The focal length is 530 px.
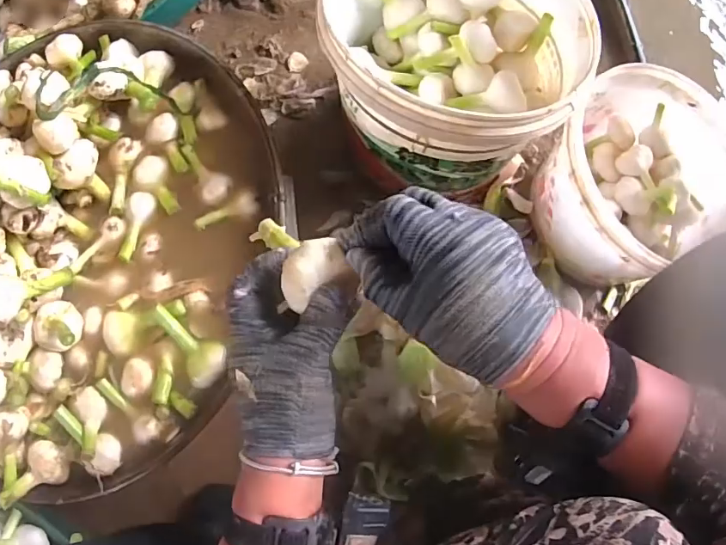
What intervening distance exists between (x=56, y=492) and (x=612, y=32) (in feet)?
3.713

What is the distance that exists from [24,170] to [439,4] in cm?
51.5

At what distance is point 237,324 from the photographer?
326 mm

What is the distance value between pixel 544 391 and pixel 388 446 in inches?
15.41

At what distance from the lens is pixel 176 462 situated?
749 millimetres

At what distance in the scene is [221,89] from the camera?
1.921 feet

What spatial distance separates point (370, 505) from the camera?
1.045 ft

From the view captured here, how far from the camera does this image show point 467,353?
0.285 m

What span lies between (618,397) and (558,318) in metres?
0.058

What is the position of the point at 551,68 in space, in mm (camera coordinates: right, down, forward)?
(233, -261, 596)

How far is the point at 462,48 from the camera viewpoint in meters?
0.564

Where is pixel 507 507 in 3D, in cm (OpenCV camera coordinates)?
(10.9, 16.7, 34.8)

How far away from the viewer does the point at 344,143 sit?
30.30 inches

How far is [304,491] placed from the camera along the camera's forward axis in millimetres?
307

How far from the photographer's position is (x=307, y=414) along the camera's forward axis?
0.302 meters

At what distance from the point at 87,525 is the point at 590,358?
2.543 feet

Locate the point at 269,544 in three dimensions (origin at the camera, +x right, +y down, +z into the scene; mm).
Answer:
(-56, 163, 285)
